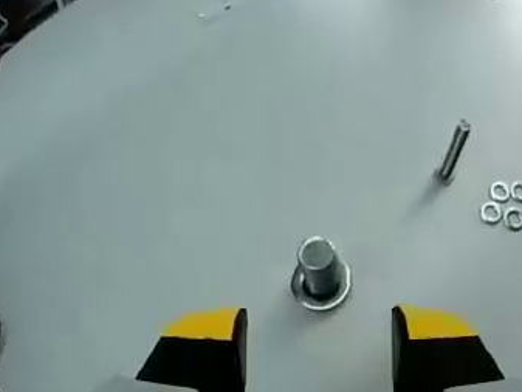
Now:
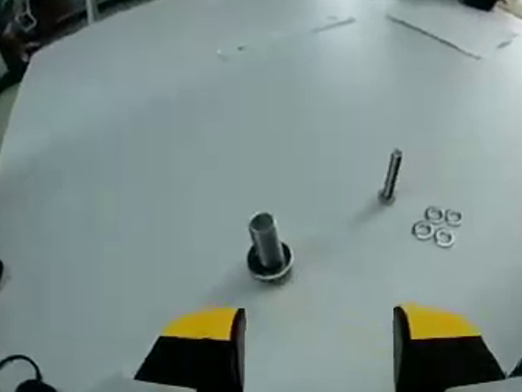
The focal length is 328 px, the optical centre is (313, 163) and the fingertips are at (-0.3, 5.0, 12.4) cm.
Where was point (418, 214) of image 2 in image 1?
[483, 192]
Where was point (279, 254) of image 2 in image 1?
[336, 281]
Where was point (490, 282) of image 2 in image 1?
out of view
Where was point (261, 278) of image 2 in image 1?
[311, 308]
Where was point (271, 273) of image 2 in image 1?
[325, 302]
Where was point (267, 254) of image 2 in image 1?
[321, 284]
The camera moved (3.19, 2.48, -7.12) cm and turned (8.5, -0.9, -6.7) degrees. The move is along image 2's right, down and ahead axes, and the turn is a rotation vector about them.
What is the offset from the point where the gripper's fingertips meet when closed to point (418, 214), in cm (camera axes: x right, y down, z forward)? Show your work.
In image 1: (483, 192)
Lens distortion: too large to triangulate
Depth by eye ≈ 29.9 cm
Right of the camera ≈ 10.0 cm
Down from the camera ≈ 4.9 cm
Offset = (right, down, depth) - fingertips = (10.0, 4.9, 29.9) - (-0.3, 5.0, 12.4) = (10.3, -0.1, 17.5) cm
Would the fingertips close on that exact spot? no
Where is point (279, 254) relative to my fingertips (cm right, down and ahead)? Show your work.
In image 1: (336, 281)
Lens distortion: small
Without the rotation = (336, 281) rotated by (-8.5, 0.9, 6.7) degrees = (325, 342)
Disparity in y = 342 - 254 = 88 px
Pixels from centre = 342 - 163 = 179 px
Depth = (focal length × move down - pixels from centre × move ahead) / disparity = (328 × 2.48 - 179 × (-7.12)) / 88 = (813.44 - (-1274.48)) / 88 = 2087.92 / 88 = 23.7 cm
Right of the camera ≈ -2.5 cm
Down from the camera ≈ 6.8 cm
Offset = (right, down, depth) - fingertips = (-2.5, 6.8, 23.7) - (-0.3, 5.0, 12.4) = (-2.2, 1.8, 11.3) cm
Would the fingertips close on that exact spot? no
